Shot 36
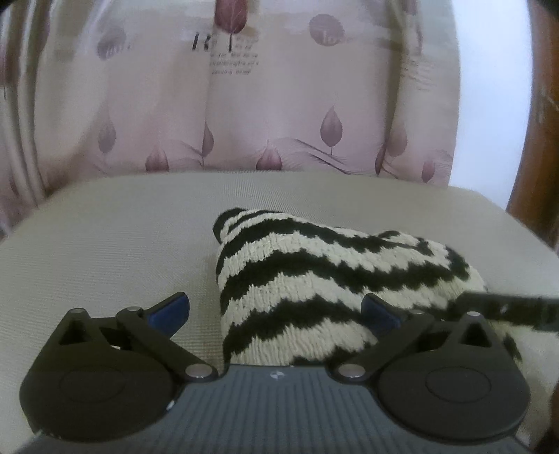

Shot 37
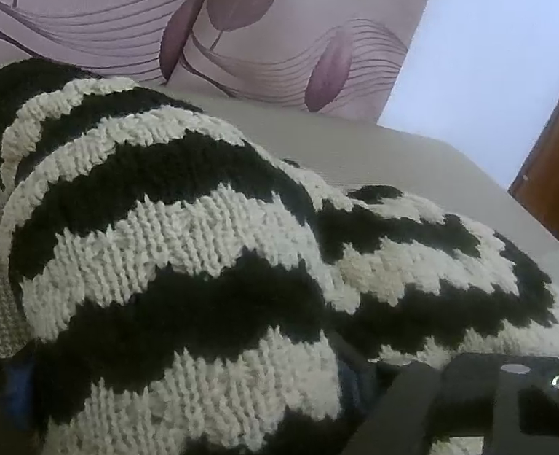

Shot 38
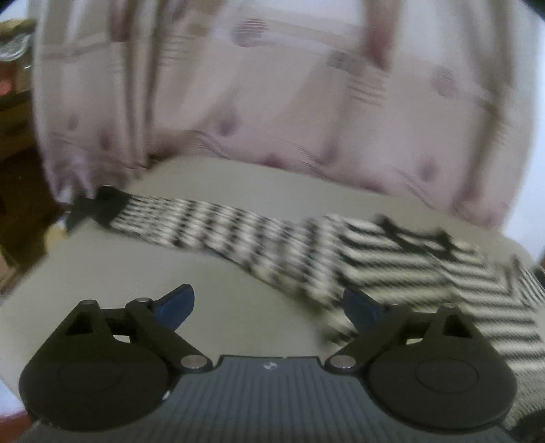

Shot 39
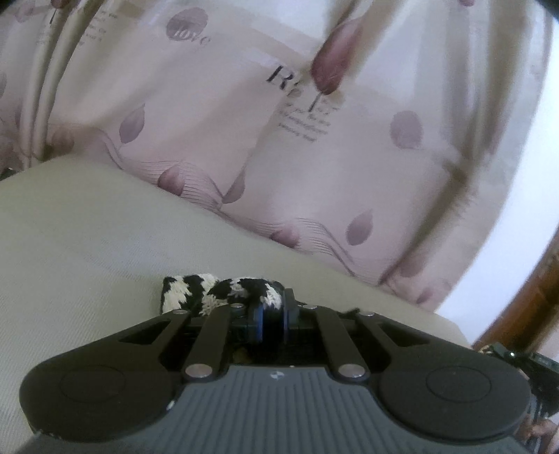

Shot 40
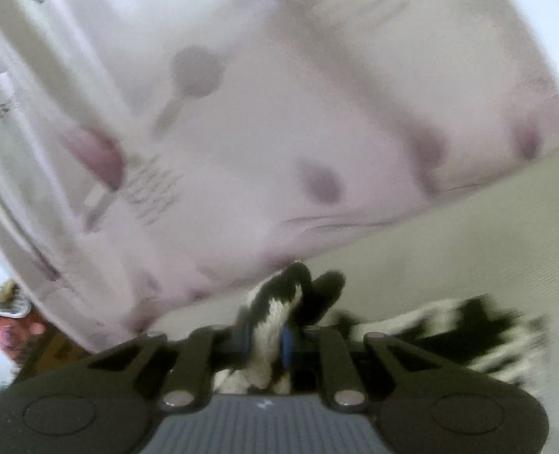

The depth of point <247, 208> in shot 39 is 49cm.
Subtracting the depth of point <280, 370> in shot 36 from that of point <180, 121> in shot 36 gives 44cm.
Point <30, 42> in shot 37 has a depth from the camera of 35cm.
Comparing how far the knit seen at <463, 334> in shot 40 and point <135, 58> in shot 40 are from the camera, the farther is point <135, 58> in shot 40.
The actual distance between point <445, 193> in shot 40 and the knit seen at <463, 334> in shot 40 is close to 21cm.
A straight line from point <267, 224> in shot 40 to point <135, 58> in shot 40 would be 33cm long.
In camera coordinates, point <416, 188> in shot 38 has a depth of 62cm.
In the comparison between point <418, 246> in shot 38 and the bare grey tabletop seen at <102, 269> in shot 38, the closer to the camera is the bare grey tabletop seen at <102, 269> in shot 38.
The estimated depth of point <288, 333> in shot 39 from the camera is 10cm.
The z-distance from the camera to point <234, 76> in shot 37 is 44cm.
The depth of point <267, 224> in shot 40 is 47cm.
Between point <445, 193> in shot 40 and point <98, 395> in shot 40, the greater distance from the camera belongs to point <445, 193> in shot 40.
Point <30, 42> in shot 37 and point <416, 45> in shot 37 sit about 39cm from each other.
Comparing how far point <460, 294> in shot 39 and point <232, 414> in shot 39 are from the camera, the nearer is point <232, 414> in shot 39.
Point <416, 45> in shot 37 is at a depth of 55cm.
